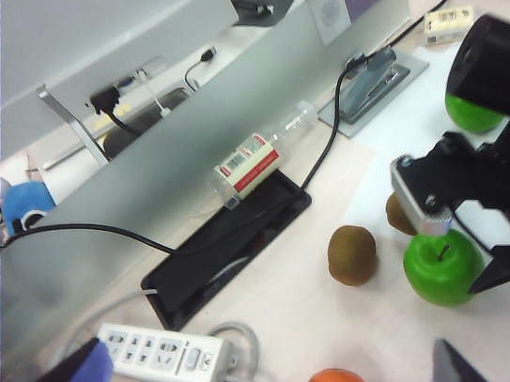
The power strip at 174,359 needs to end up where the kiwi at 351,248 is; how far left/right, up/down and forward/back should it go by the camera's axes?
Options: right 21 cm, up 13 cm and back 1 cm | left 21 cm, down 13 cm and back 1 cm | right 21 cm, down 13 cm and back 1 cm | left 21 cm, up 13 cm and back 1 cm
right 21 cm, up 13 cm and back 1 cm
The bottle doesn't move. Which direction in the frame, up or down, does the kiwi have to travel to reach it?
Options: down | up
up
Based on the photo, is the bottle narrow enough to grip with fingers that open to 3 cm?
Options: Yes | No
No
